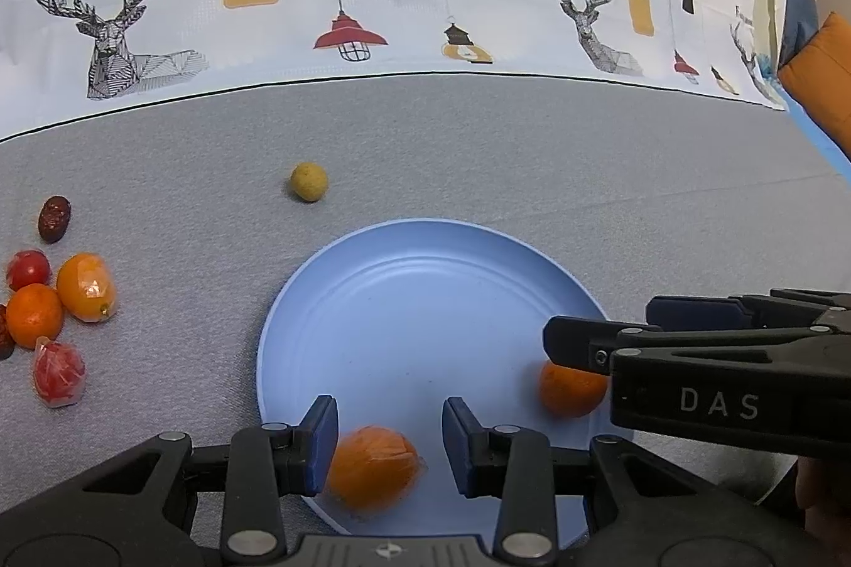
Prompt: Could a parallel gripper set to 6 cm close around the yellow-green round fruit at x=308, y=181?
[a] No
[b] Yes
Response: b

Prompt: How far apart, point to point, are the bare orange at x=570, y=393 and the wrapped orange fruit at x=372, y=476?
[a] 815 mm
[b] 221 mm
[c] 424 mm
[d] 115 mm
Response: d

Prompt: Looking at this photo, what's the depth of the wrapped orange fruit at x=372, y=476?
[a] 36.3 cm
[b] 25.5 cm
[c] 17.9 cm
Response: c

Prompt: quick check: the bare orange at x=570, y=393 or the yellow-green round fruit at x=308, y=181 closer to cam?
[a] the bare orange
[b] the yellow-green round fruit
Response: a

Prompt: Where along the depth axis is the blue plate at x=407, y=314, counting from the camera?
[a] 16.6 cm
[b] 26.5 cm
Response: b

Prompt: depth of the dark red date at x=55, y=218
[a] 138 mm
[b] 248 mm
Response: b

